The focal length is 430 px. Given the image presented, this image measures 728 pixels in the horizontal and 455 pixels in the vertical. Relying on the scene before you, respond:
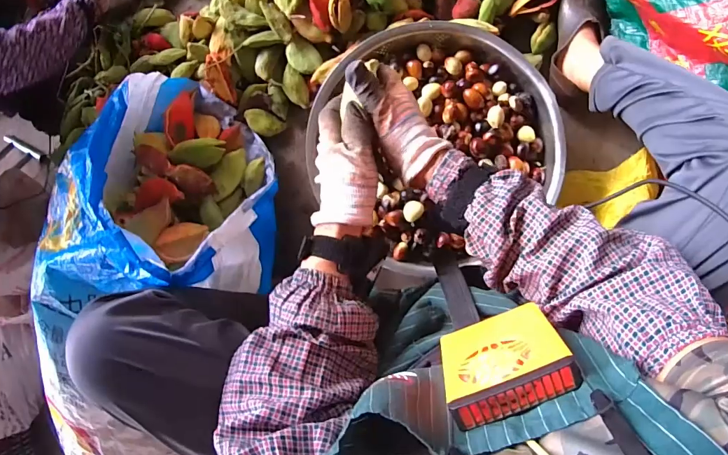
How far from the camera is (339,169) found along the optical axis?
38.6 centimetres

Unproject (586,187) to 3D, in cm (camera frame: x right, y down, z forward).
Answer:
(33.5, -6.2, 58.9)

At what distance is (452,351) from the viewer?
31.7 centimetres

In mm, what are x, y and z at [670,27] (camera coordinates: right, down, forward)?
(417, -288, 443)

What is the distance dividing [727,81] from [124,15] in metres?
1.053

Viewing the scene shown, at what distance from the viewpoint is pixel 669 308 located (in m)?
0.239

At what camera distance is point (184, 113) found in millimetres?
633

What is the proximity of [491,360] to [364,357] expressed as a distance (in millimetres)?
137

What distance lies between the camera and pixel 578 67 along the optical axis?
53.3cm

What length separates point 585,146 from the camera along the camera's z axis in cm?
61.7

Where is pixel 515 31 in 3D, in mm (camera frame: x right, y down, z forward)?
(227, -309, 594)

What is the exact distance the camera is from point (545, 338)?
0.887ft

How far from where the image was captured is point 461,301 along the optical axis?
0.381 meters

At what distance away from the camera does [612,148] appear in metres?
0.580
